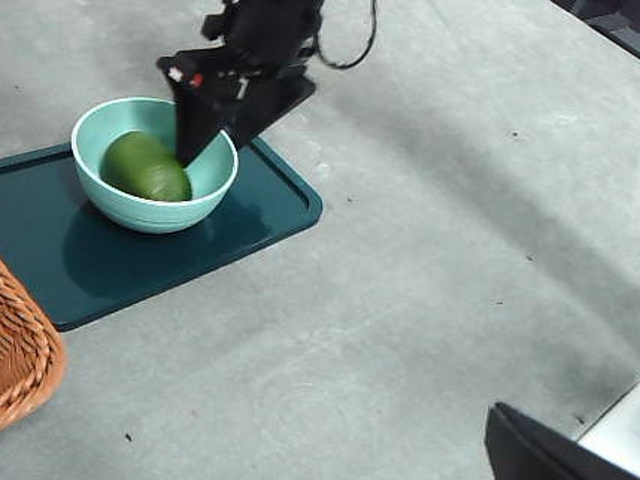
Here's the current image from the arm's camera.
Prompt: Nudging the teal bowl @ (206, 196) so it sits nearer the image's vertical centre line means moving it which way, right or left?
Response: Right.

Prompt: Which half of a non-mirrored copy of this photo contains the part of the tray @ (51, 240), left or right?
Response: Left.

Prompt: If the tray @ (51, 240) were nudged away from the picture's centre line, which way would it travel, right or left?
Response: Left.

